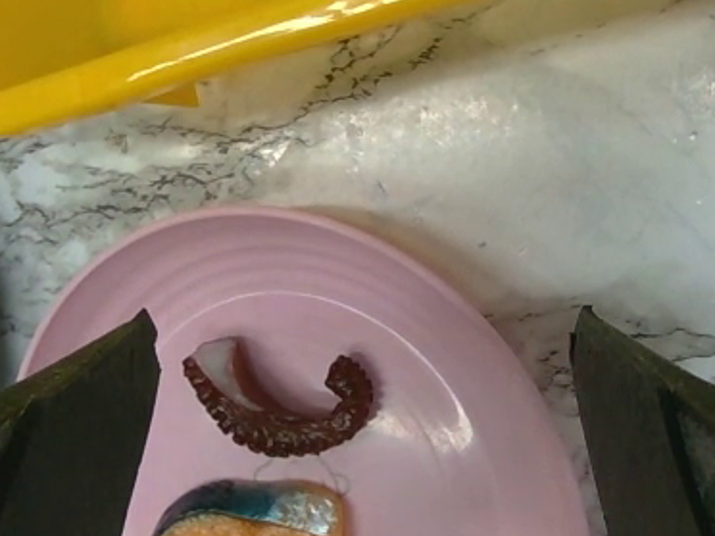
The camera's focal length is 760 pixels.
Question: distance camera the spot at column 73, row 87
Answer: Close to 19.7 centimeters.

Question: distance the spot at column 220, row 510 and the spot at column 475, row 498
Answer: I get 8.6 centimeters.

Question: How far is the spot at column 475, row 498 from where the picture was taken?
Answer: 23.6 centimeters or so.

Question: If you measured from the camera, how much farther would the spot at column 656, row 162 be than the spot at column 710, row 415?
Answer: Roughly 11.2 centimeters.

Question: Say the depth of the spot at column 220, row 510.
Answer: Its depth is about 25.8 centimeters.

